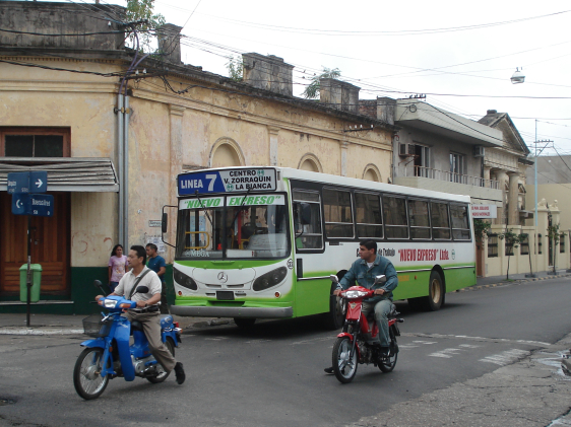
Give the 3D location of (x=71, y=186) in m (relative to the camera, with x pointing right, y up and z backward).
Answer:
(-4.91, 0.63, -15.53)

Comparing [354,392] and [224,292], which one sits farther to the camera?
[224,292]

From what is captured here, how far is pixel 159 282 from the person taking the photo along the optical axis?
25.5 feet

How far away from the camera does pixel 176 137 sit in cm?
1873

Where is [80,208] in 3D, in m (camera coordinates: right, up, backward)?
(-5.04, 0.13, -16.63)

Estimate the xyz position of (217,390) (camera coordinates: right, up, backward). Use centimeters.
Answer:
(-78, -205, -781)

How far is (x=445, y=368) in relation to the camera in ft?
31.1

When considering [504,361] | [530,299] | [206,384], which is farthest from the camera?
[530,299]

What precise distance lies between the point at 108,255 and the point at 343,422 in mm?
11345

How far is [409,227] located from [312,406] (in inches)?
403

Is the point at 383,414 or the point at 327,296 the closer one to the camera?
the point at 383,414

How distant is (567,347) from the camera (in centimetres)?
1198

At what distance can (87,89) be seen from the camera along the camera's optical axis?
1664cm

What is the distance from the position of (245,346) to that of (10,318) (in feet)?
21.6

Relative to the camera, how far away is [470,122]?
36.4 m

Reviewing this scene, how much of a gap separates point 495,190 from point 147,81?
26999mm

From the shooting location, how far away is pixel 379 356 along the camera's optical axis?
8.80 meters

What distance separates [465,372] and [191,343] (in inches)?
188

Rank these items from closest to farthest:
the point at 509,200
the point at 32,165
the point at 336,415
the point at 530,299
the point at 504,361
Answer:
the point at 336,415
the point at 504,361
the point at 32,165
the point at 530,299
the point at 509,200

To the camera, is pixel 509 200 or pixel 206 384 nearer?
pixel 206 384

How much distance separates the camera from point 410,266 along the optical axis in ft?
54.9

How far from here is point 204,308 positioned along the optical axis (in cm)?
1252

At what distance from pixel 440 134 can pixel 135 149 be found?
20805mm
